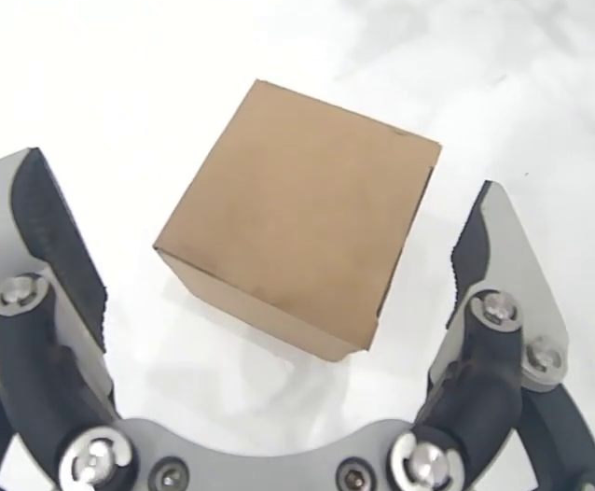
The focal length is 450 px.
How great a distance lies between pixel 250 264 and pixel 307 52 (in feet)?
0.60

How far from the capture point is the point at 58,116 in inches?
10.05

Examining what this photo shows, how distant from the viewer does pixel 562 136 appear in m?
0.27

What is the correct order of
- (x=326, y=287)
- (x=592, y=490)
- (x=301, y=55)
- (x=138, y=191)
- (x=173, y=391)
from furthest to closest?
(x=301, y=55) > (x=138, y=191) > (x=173, y=391) > (x=326, y=287) > (x=592, y=490)

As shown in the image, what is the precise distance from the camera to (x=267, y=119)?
17.1cm

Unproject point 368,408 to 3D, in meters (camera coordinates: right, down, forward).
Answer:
(0.032, 0.073, 0.220)

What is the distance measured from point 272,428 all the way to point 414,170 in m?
0.13

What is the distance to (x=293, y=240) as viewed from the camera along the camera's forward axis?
0.16 m

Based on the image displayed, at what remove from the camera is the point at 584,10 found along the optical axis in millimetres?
302

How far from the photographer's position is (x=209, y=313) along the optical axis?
22.8 cm

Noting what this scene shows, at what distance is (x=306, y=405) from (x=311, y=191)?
10.8 cm

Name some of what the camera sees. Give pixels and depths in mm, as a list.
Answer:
- carton (299, 221): 159 mm

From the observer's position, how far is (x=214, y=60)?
0.27 m

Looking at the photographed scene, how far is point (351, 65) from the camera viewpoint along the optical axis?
0.28m

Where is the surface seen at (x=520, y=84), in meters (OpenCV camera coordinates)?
(0.142, -0.102, 0.279)

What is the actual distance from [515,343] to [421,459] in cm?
3.6

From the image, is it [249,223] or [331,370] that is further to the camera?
[331,370]

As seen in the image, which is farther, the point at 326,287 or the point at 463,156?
the point at 463,156
